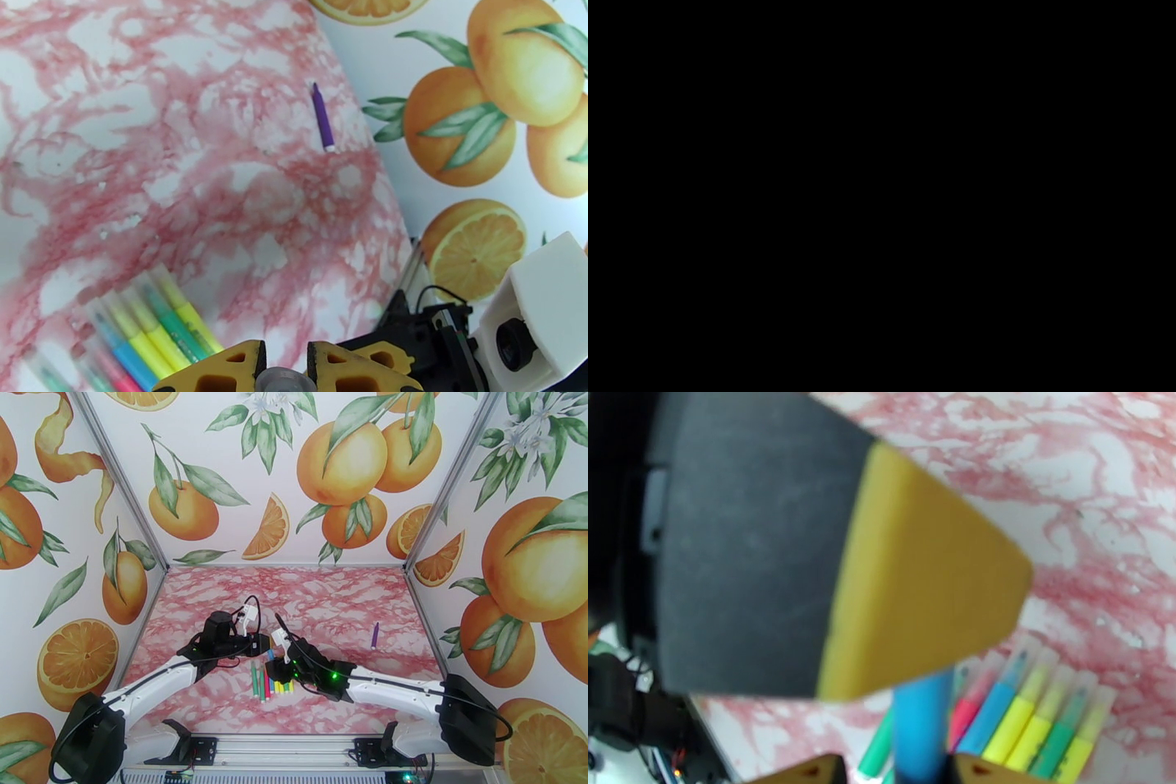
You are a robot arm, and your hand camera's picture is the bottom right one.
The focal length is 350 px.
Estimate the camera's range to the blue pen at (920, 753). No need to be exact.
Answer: 8 cm
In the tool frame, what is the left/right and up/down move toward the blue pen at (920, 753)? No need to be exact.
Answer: Right: 0 cm / up: 2 cm
